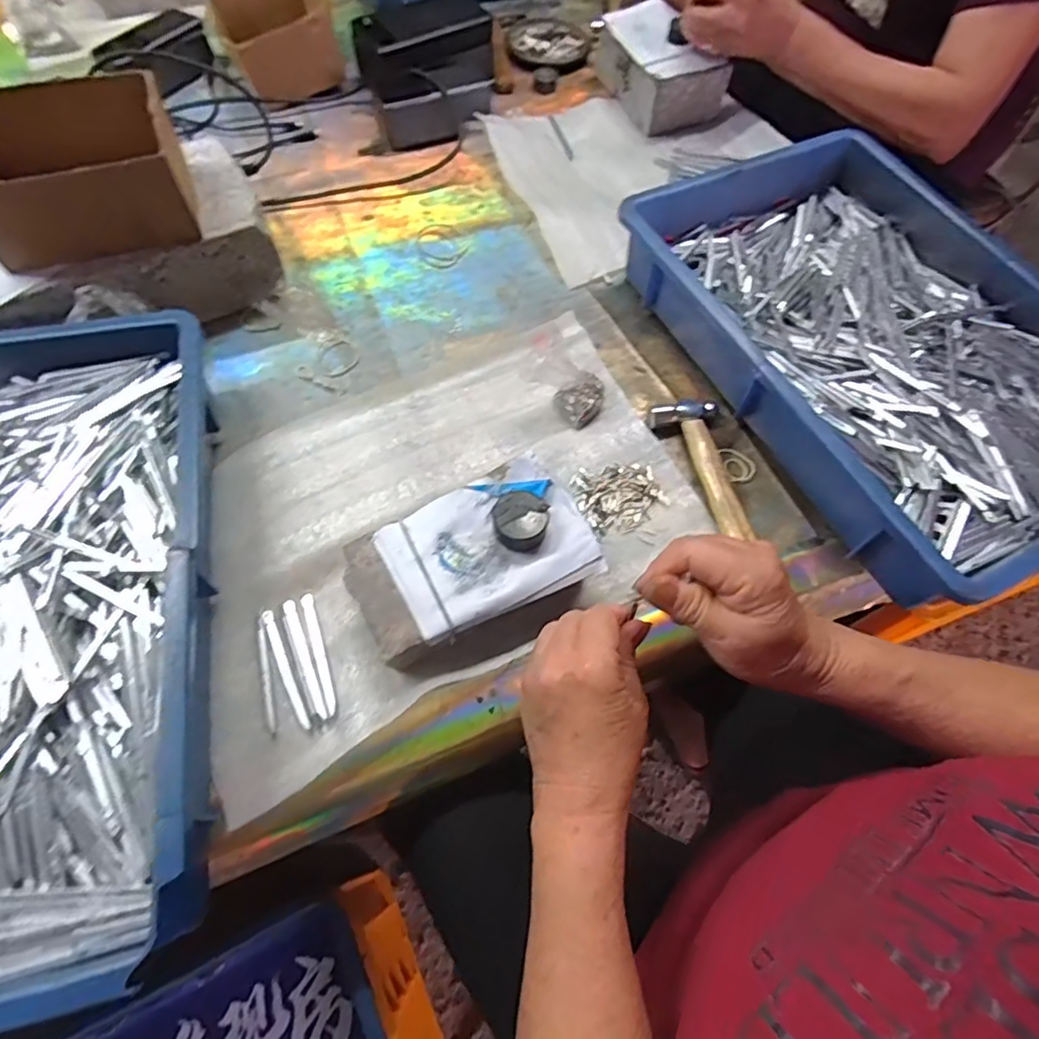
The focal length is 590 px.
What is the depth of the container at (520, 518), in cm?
41.8
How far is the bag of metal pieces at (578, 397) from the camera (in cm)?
52.3
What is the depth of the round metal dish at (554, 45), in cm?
80.4
